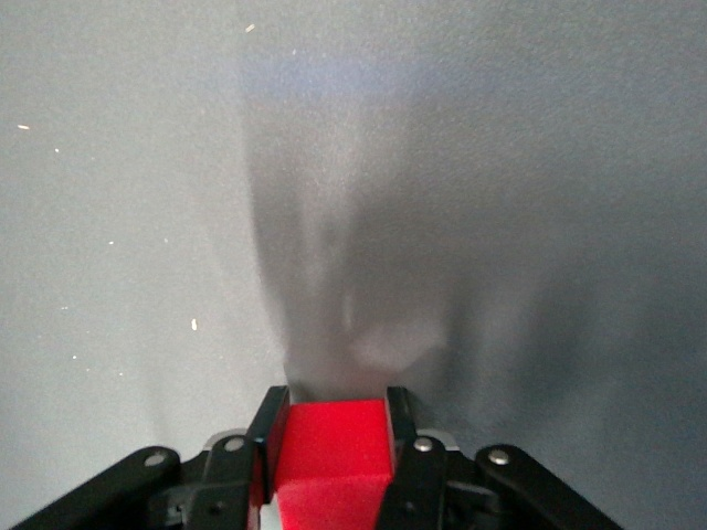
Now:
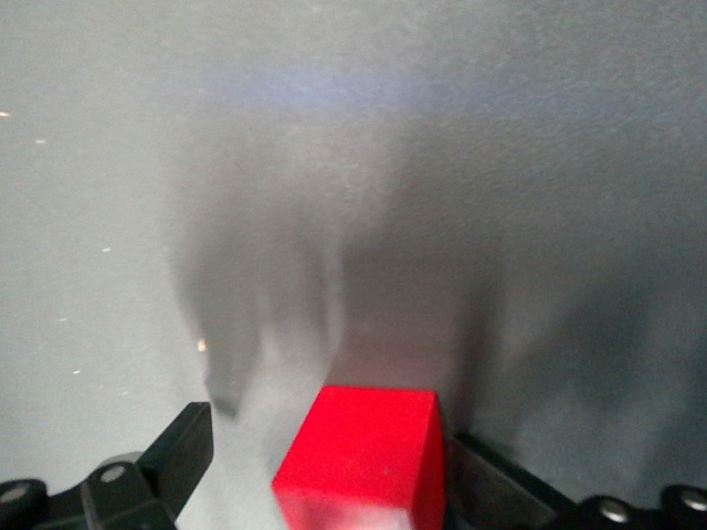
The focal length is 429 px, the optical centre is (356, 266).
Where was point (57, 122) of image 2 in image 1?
[73, 134]
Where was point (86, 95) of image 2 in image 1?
[101, 112]
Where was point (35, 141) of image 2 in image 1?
[52, 151]
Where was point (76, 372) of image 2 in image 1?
[74, 357]
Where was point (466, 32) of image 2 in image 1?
[404, 72]
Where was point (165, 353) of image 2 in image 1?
[160, 334]
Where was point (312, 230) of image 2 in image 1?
[290, 222]
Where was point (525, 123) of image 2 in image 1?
[449, 138]
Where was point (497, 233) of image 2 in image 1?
[434, 221]
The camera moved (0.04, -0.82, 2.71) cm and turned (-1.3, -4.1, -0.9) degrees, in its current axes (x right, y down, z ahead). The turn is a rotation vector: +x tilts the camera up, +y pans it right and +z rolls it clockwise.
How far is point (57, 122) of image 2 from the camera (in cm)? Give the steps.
In image 1: (73, 134)
Lens distortion: small
With the camera's turn undone = (73, 134) rotated by (1.3, 4.1, 0.9) degrees = (115, 125)
Shift in x = 115 - 57 = 58 px
Pixels from centre = 115 - 356 = -241 px
Depth = (focal length * move right - pixels from centre * move ahead) / shift = (429 * 0.04 - (-241) * 2.71) / 58 = (17.16 - (-653.11)) / 58 = 670.27 / 58 = 11.6 cm
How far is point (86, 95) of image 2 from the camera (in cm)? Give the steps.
In image 1: (101, 112)
Lens distortion: small
With the camera's turn undone = (101, 112) rotated by (1.3, 4.1, 0.9) degrees = (141, 103)
Shift in x = 141 - 86 = 55 px
Pixels from centre = 141 - 356 = -215 px
Depth = (focal length * move right - pixels from centre * move ahead) / shift = (429 * 0.04 - (-215) * 2.71) / 55 = (17.16 - (-582.65)) / 55 = 599.81 / 55 = 10.9 cm
